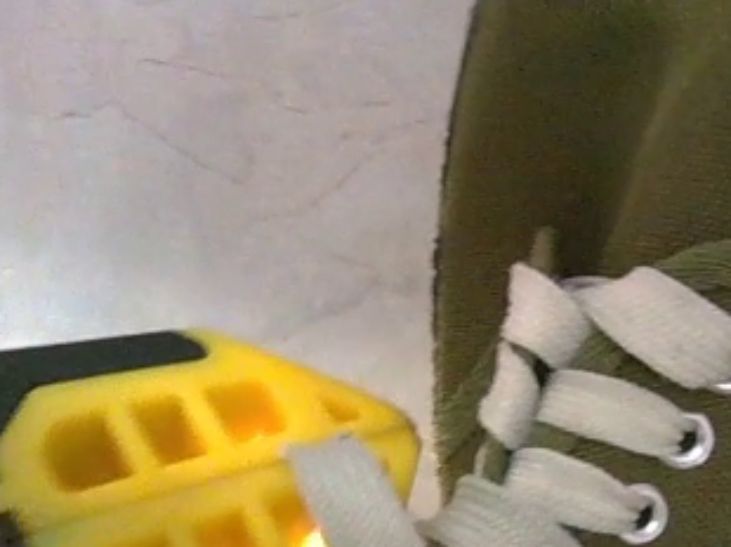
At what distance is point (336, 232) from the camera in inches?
9.13

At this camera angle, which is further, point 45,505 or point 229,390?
point 229,390

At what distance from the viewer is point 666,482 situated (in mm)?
117

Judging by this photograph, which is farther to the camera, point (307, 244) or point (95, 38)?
point (95, 38)

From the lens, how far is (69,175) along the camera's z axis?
0.30 metres

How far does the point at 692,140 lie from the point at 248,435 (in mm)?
77

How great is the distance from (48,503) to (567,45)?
105 mm

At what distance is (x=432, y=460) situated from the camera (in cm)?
20.8

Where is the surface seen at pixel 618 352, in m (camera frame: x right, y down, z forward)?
(0.034, 0.011, 0.122)

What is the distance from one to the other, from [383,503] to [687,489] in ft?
0.13

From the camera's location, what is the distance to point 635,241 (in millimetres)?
132

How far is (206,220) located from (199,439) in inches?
5.56

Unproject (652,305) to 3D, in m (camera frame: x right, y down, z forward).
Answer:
(0.038, 0.004, 0.119)

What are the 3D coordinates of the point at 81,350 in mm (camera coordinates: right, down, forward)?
(-38, 11, 130)

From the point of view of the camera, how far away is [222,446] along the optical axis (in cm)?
12.8

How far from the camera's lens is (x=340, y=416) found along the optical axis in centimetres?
14.4

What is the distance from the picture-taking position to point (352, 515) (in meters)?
0.12

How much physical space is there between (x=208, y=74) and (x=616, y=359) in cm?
17.2

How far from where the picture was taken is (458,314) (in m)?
0.17

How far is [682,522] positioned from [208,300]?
0.17 meters

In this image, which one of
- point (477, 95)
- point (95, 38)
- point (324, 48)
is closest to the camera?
point (477, 95)

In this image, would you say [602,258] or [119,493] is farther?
[602,258]

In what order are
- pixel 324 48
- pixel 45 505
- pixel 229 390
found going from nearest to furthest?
1. pixel 45 505
2. pixel 229 390
3. pixel 324 48
